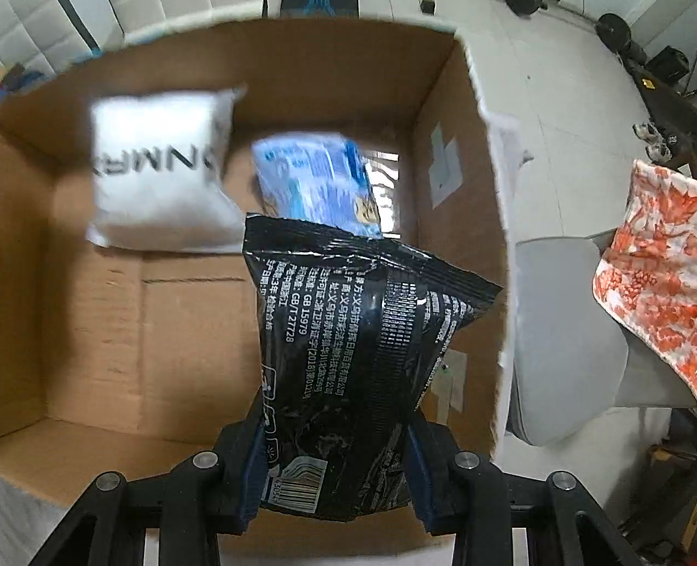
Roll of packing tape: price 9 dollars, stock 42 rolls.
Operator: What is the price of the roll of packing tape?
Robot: 9 dollars
Operator: If you stretched a string from the surface at x=294, y=188 straight to the black snack bag @ x=354, y=365, how long would it be in metres? Number only.
Robot: 0.129
Operator: Between the box @ x=469, y=222 and the black snack bag @ x=354, y=365, which is nearer the lens?
Robot: black snack bag
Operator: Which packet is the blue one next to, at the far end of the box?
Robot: The white packet with black letters
Operator: Could you estimate how far the white packet @ x=162, y=179 is from the camera in metres? Number only.
Robot: 0.167
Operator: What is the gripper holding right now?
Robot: It is holding a black plastic packet with pale printed text and a barcode.
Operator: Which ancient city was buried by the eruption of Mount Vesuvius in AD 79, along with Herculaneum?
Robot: The Roman city of Pompeii was buried by that eruption.
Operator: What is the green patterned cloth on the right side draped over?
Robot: The patterned cloth on the right is orange-red and white, not green, and it lies over a grey seat.
Operator: Estimate depth: the blue packet @ x=315, y=184. (Unit: metres) Number only.
Robot: 0.187
